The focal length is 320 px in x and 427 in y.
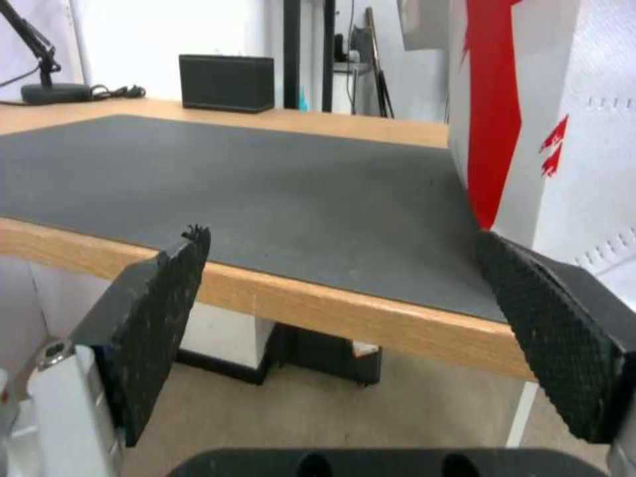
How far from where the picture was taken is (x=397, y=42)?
2837mm

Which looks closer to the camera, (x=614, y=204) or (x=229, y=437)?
(x=614, y=204)

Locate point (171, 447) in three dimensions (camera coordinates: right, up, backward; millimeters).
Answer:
(-457, -498, -1001)

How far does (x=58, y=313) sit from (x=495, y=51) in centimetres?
167.7

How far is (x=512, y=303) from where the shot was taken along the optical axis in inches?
4.17

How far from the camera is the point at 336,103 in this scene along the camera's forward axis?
6.376 ft

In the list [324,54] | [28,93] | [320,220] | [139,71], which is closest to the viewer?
[320,220]

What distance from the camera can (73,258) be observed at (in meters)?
0.285

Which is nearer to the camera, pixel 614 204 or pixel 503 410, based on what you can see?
pixel 614 204

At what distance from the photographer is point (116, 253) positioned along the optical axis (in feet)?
0.882

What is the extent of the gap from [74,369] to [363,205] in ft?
0.974

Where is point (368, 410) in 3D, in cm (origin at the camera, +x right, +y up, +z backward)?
(17.4, -45.4, -111.1)

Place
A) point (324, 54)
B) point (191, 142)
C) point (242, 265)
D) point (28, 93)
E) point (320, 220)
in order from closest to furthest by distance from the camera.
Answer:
point (242, 265)
point (320, 220)
point (191, 142)
point (28, 93)
point (324, 54)

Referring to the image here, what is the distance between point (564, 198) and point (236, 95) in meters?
0.724

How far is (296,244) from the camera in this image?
0.899ft

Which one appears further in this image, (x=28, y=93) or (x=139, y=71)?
(x=139, y=71)

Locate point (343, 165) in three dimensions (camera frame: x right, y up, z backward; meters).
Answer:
(0.036, 0.075, -0.453)

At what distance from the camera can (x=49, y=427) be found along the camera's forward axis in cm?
6.1

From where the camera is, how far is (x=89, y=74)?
100.4 centimetres

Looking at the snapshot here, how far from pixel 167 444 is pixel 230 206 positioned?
3.071 ft

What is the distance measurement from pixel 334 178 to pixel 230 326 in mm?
868

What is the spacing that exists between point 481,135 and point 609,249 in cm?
9.9

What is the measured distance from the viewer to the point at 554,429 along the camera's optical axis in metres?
1.060
